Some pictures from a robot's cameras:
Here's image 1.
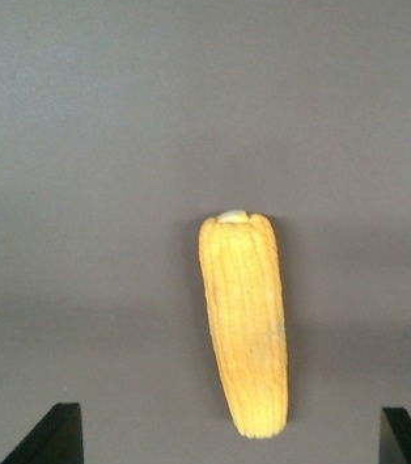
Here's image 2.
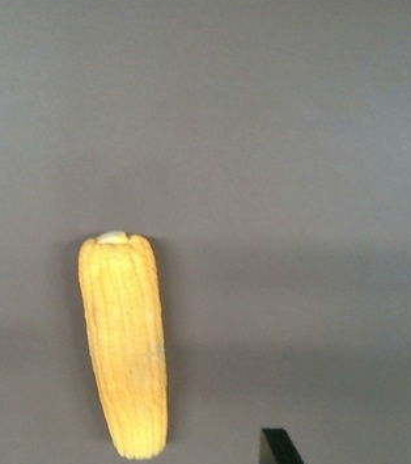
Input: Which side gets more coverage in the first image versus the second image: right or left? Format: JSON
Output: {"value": "left"}
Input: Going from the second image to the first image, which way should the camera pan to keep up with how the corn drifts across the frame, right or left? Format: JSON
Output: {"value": "right"}
